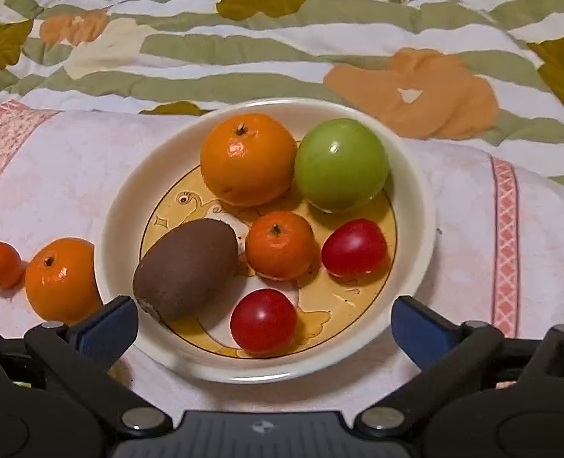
1. Point (87, 4) or point (465, 239), which one's closer?
point (465, 239)
2. How far is point (196, 8) from where the picture was taken?
roughly 86.9 centimetres
3. how far away is point (119, 10) from the camera in this shot
roughly 92.6 centimetres
4. Compute the depth of point (126, 262) in camera coordinates.
roughly 23.9 centimetres
5. Q: distance between point (395, 304) and point (119, 10)?
roughly 111.1 centimetres
6. What is the distance between the camera and point (408, 46)?
roughly 64.7 centimetres
7. So how far away from us is point (395, 304) in this picture?
roughly 13.1 centimetres
